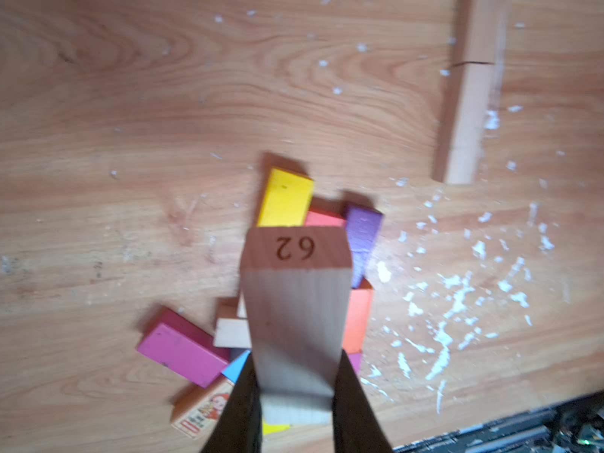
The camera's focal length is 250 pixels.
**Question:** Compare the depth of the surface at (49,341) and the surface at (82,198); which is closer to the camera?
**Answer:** the surface at (82,198)

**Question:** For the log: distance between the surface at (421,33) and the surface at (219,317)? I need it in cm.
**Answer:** 23.1cm

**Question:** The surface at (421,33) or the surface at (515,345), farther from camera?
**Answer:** the surface at (515,345)

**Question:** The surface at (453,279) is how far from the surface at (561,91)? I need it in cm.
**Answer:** 16.8cm

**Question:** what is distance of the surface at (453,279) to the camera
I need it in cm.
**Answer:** 24.3cm

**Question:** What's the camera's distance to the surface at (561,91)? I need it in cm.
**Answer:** 20.3cm

